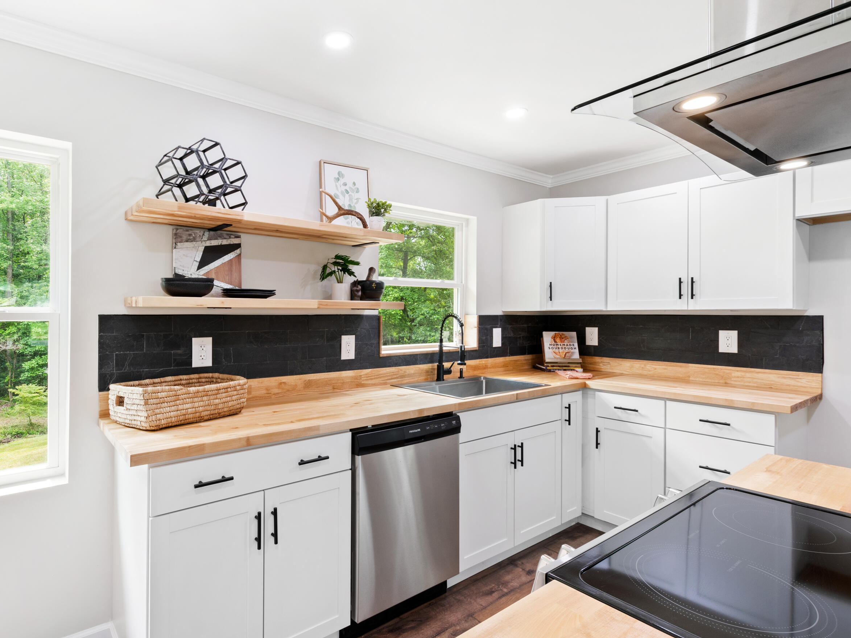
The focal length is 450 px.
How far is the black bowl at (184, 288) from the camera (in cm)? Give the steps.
Endpoints: (161, 285), (214, 285)
Real size ≈ 21.8 cm
Size in the image = 214 - 161 = 53 px
Distance from the camera = focal length * real size / size in the image = 450 * 21.8 / 53 = 185.1 cm
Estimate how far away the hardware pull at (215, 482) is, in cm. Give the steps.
Endpoints: (194, 485), (233, 477)
Real size ≈ 13.0 cm
Size in the image = sqrt((233 - 194)^2 + (485 - 477)^2) = 40 px
Distance from the camera = focal length * real size / size in the image = 450 * 13.0 / 40 = 146.2 cm
